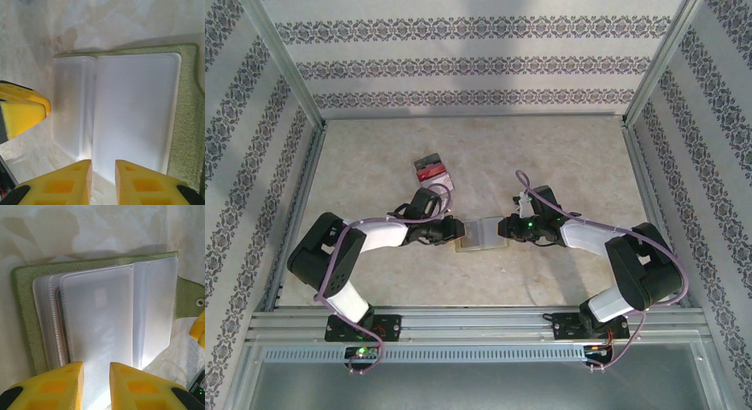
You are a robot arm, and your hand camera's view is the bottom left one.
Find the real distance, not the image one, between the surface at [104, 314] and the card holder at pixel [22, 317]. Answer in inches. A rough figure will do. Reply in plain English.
As the crow flies, the surface at [104, 314] to the card holder at pixel [22, 317] is 2 inches.
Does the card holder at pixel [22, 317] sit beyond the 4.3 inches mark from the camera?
no
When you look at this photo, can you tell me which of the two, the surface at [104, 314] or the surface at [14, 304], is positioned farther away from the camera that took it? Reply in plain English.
Of the surface at [104, 314] and the surface at [14, 304], the one farther from the camera is the surface at [104, 314].
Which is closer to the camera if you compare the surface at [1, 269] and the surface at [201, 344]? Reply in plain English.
Looking at the surface at [1, 269] and the surface at [201, 344], what sits nearer the lens is the surface at [1, 269].
